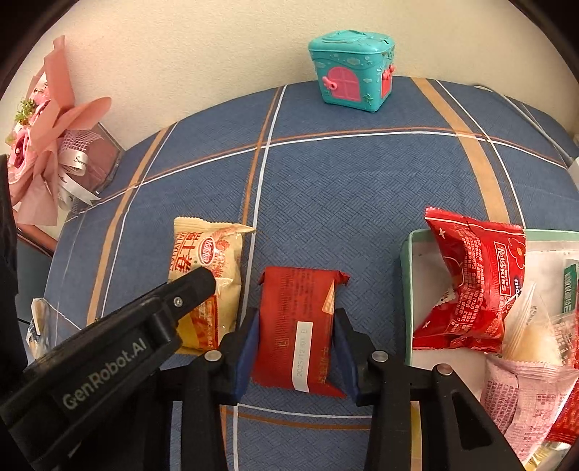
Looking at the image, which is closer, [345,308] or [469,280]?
[469,280]

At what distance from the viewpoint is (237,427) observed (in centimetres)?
11.8

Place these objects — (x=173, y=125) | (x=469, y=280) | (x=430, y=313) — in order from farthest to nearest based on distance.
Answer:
1. (x=173, y=125)
2. (x=430, y=313)
3. (x=469, y=280)

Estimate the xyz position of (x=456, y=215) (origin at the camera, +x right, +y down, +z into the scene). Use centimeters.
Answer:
(9.0, -2.2, 9.7)

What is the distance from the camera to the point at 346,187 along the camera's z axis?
162 mm

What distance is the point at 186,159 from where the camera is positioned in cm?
24.0

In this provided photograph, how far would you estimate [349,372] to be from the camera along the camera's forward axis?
0.243 ft

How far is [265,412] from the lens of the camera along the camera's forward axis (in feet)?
0.392

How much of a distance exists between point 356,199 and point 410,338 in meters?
0.104

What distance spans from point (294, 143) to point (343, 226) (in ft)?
0.344

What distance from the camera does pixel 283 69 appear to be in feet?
0.791

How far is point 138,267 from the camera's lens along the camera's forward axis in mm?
194

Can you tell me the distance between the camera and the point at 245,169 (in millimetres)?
198

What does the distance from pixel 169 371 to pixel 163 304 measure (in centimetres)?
2.7

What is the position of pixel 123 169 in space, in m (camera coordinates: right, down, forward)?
(-0.327, -0.165, 0.312)

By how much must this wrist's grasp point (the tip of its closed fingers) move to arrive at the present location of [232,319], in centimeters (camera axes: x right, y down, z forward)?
(-4.1, 0.5, 0.8)

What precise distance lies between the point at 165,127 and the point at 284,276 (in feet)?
1.318

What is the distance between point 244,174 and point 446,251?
6.94 inches

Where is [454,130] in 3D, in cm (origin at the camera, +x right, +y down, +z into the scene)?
(16.6, -12.8, 15.7)

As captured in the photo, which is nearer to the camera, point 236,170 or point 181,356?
point 181,356

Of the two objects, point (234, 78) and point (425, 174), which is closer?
point (425, 174)

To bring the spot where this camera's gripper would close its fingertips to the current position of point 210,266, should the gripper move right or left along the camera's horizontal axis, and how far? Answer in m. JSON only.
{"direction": "left", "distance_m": 0.052}

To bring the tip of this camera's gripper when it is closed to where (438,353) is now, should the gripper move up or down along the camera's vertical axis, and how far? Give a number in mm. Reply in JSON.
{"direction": "down", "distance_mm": 23}

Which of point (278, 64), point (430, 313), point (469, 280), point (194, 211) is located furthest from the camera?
point (278, 64)

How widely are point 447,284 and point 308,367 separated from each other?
101 mm

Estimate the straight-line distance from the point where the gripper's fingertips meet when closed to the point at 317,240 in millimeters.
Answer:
55

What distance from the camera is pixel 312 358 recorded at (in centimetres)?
10.5
